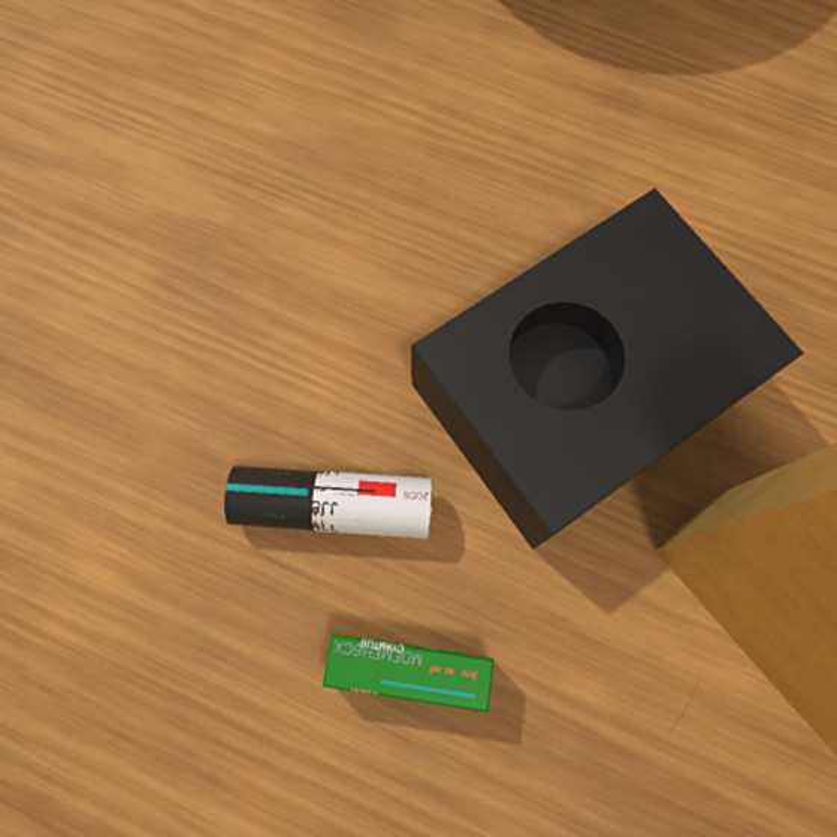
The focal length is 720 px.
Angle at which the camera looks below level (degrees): 74
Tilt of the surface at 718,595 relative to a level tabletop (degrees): 90
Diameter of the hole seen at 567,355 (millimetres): 38
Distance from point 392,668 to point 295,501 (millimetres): 63
